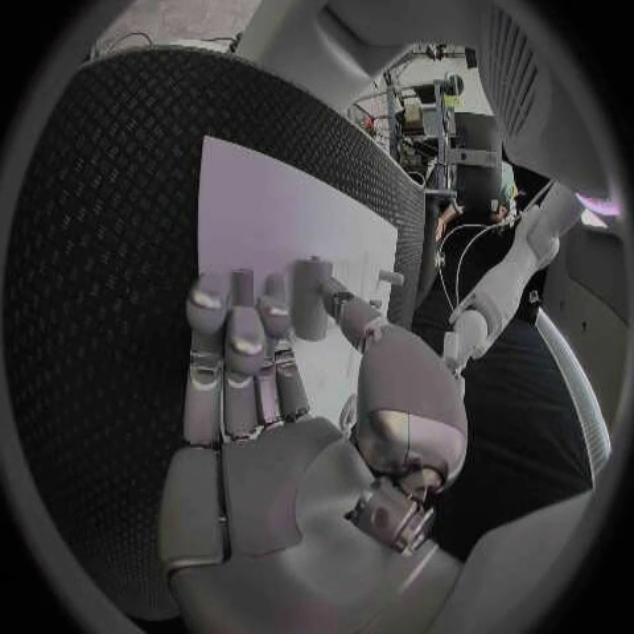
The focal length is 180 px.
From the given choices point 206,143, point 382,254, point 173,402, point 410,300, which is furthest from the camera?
point 410,300

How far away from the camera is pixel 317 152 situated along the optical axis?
156mm

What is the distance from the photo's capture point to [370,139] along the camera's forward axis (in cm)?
21.9

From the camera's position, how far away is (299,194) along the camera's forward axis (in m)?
0.150

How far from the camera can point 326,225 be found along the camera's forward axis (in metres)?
0.185

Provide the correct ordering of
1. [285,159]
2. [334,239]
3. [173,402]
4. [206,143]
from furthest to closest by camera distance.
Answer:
[334,239] → [285,159] → [173,402] → [206,143]

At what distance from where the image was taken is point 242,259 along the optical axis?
0.410ft

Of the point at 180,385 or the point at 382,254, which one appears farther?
the point at 382,254

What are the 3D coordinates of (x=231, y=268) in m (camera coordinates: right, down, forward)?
(-0.059, -0.027, 0.120)

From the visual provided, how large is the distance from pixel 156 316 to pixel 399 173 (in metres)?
0.460

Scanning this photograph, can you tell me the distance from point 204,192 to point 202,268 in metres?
0.041

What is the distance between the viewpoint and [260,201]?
12.5 centimetres

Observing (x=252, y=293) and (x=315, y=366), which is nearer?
(x=252, y=293)

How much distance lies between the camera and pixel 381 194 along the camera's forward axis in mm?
275

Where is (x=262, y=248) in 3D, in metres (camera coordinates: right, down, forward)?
(-0.040, -0.043, 0.135)

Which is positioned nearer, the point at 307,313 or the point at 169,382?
the point at 169,382

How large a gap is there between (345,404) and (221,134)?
1.164 feet

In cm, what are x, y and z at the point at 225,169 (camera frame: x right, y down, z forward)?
(-6.1, -8.1, 9.9)

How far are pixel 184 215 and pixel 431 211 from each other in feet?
5.211

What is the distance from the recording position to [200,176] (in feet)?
0.294

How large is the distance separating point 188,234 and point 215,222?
0.065 feet

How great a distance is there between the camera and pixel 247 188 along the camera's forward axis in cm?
11.5

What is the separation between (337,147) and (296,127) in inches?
2.56
